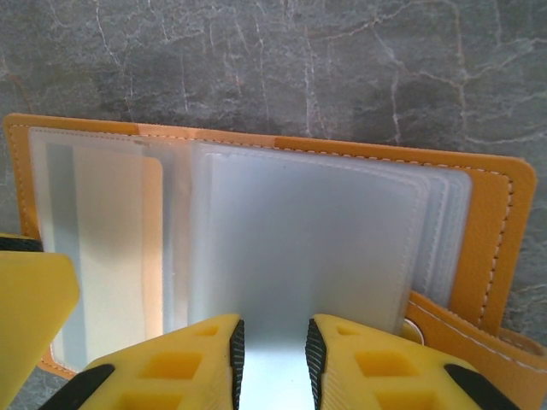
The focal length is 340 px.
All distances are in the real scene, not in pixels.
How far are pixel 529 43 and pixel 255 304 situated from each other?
0.289ft

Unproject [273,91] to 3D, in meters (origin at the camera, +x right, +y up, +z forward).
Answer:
(-0.001, 0.029, 0.089)

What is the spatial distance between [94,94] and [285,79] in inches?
2.59

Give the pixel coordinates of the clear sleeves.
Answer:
[308, 240]

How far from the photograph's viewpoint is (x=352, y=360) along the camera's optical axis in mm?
65

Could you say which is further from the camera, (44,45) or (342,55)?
(44,45)

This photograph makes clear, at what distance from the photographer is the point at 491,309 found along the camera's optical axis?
76mm

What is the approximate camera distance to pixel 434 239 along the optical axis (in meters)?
0.07

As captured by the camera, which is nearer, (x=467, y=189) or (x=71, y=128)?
(x=467, y=189)

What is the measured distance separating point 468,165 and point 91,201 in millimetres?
108

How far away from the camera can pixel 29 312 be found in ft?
0.26

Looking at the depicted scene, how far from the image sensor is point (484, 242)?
7.4cm

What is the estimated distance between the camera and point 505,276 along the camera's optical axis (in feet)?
0.24

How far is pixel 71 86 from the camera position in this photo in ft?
0.36

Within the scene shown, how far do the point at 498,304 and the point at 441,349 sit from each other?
17 mm

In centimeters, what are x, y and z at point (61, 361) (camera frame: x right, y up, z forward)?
(-8.3, -6.2, 12.8)

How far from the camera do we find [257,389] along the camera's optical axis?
0.10 m
